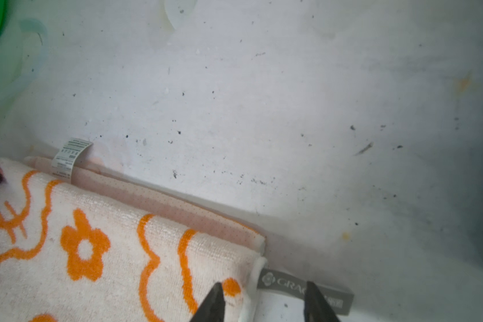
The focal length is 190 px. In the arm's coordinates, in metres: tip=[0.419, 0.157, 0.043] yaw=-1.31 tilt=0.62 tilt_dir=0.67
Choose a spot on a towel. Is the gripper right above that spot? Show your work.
Towel: pixel (107, 273)
Going straight down, the gripper lands at: (275, 271)
Error right in the picture ~ -0.117 m
Error up in the picture ~ -0.006 m
Picture right, in the arm's axes = (cos(yaw), sin(yaw)) = (cos(-1.31), sin(-1.31)) = (0.258, -0.966)
Picture up, in the arm's axes = (-sin(yaw), cos(yaw)) = (0.966, 0.258)
Move = error right * picture right + error up * picture up = -0.117 * (0.258, -0.966) + (-0.006) * (0.966, 0.258) = (-0.036, 0.111) m
New position = tip + move = (0.419, 0.157) + (-0.036, 0.111) = (0.383, 0.268) m
Length of the move = sqrt((-0.036)**2 + 0.111**2) = 0.117 m
Lined up (within 0.02 m)? 0.117 >= 0.02, so no
